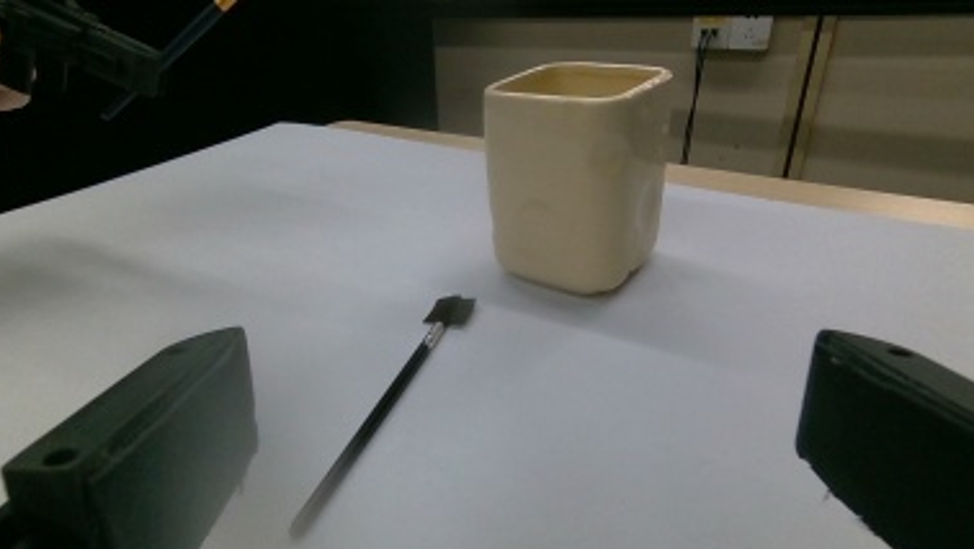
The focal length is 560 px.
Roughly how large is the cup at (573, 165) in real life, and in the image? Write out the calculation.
Physical size ≈ 13.6 cm
Endpoints: (567, 289), (579, 63)
Size in pixels = √((579 - 567)² + (289 - 63)²) = 226 px
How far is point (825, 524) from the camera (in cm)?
18.9
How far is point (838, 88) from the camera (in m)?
1.275
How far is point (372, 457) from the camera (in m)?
0.232
